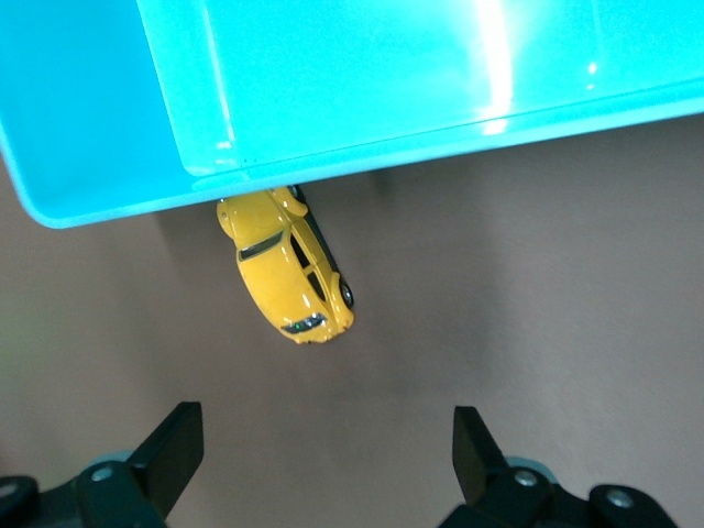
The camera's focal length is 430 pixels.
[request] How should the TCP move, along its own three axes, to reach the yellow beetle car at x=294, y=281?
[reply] 23 millimeters left / 49 millimeters up / 74 millimeters forward.
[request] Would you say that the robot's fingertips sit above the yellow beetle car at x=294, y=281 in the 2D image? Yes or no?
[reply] No.
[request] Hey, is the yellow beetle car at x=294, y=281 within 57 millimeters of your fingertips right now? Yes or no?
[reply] No.
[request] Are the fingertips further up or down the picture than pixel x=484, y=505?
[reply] Up.
